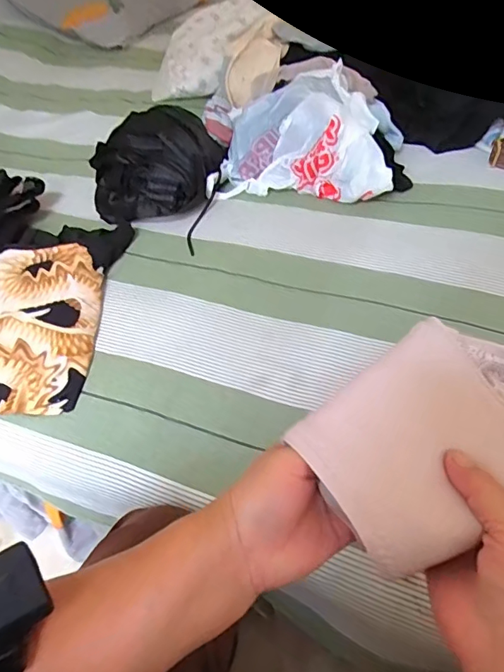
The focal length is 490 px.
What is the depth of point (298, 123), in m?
0.679
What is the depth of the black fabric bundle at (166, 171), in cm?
74.2
